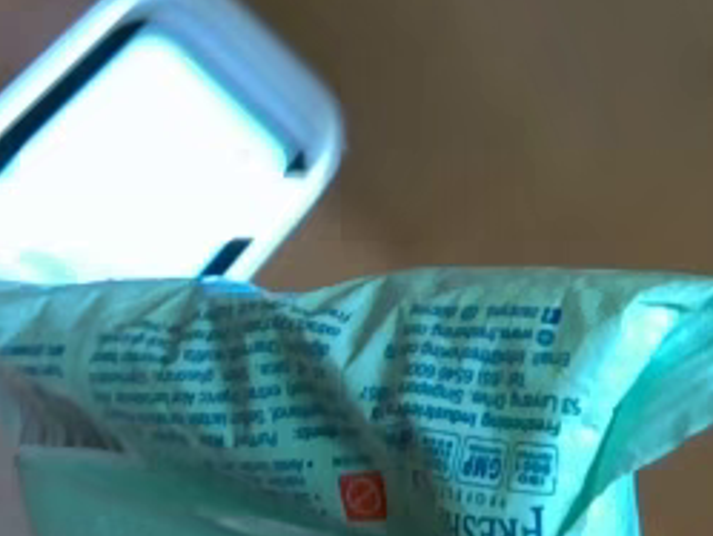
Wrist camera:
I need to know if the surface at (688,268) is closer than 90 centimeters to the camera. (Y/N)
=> Y
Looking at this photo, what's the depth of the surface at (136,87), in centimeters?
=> 29.4 centimeters
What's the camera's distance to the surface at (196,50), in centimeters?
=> 30.0 centimeters
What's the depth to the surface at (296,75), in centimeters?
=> 30.8 centimeters
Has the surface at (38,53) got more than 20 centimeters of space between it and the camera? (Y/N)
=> Y
